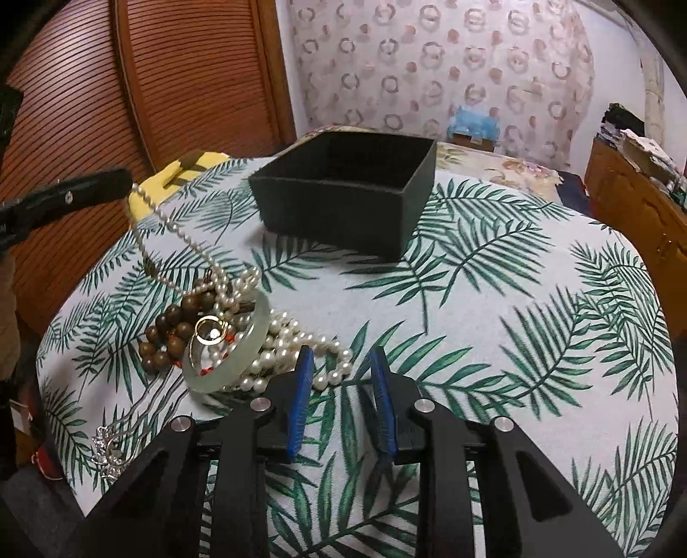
point 489,86 distance from viewpoint = 1225 millimeters.
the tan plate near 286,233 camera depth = No tan plate in view.
pixel of the palm-leaf cloth = 515,301
